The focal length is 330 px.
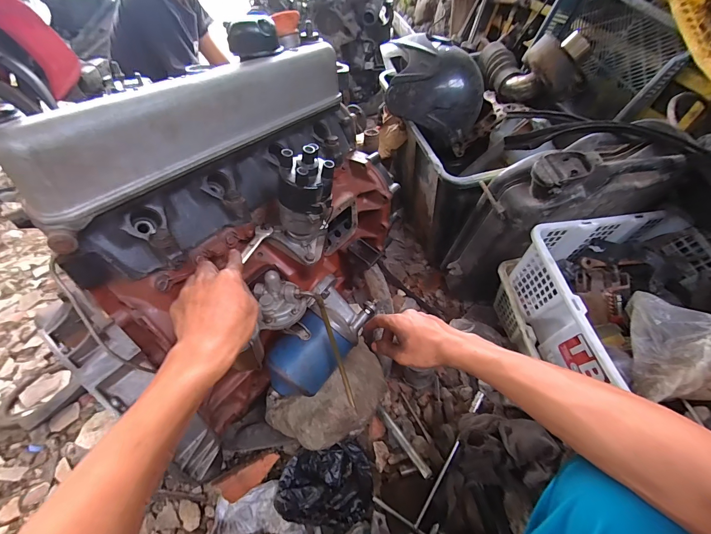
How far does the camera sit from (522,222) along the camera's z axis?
1.967ft

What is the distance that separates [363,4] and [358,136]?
1.01m

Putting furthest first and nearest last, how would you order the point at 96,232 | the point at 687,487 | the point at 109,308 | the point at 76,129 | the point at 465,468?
1. the point at 465,468
2. the point at 109,308
3. the point at 96,232
4. the point at 76,129
5. the point at 687,487

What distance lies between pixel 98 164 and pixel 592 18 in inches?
45.40

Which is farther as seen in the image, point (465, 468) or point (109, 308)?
point (465, 468)

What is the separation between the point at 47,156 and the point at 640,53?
3.625ft

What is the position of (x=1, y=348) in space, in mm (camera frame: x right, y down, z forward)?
(-998, 230, 932)

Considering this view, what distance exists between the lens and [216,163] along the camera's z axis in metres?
0.45

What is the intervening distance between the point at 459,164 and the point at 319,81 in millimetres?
656

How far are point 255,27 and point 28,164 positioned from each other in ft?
1.09

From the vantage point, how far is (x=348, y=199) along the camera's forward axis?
62.7 centimetres

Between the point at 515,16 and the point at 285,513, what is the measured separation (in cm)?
152.1

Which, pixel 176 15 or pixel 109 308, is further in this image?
pixel 176 15

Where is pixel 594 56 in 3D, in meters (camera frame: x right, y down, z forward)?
(0.623, -0.549, 0.864)

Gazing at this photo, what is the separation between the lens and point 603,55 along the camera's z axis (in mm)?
832

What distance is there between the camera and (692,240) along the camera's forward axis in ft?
2.04

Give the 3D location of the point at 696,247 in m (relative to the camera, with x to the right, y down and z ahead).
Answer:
(0.642, -0.037, 0.623)

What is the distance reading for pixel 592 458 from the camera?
11.22 inches

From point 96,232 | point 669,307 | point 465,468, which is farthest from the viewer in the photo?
point 465,468

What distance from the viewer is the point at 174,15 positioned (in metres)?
1.06

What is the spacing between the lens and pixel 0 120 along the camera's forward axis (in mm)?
298

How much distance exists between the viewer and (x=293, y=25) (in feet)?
1.78

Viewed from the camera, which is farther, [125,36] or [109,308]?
[125,36]
